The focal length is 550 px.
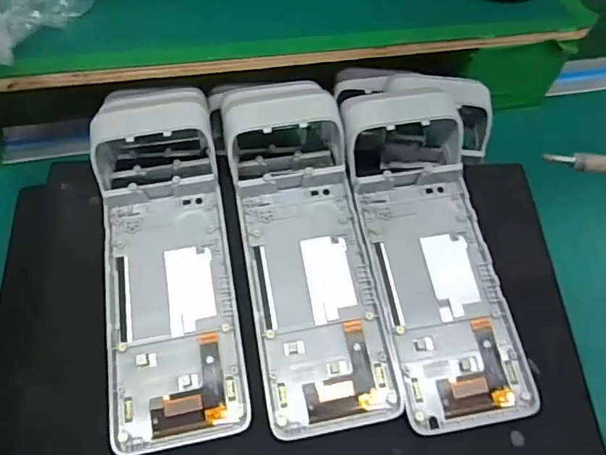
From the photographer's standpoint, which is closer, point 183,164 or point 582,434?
point 582,434

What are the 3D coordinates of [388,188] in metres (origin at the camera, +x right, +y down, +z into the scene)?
(0.062, -0.029, 0.399)

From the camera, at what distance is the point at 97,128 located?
371mm

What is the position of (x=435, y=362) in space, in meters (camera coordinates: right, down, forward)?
(0.082, 0.082, 0.355)

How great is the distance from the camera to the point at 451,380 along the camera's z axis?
35.0 cm

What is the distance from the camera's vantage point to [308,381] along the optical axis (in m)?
0.347

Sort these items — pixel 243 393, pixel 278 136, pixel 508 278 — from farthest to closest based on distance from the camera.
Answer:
1. pixel 278 136
2. pixel 508 278
3. pixel 243 393

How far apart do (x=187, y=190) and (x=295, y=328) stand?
0.125m

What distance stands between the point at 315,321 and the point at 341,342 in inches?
0.82

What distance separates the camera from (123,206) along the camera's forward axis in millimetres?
390

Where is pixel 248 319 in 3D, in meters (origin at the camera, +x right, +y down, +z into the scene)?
(-0.034, 0.057, 0.358)

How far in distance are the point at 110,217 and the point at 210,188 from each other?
0.235 feet

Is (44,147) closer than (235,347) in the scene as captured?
No

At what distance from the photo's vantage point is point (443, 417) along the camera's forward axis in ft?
1.125

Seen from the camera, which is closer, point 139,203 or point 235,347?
point 235,347

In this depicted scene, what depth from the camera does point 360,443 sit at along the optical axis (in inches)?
13.07

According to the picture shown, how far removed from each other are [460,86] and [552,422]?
23.5 centimetres

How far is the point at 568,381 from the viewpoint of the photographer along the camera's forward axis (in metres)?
0.357

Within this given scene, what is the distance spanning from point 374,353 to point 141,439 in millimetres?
145

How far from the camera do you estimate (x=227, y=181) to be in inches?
15.61

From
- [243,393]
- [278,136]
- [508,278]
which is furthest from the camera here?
[278,136]

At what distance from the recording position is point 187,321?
0.361m

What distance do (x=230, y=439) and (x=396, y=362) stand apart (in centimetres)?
10.8
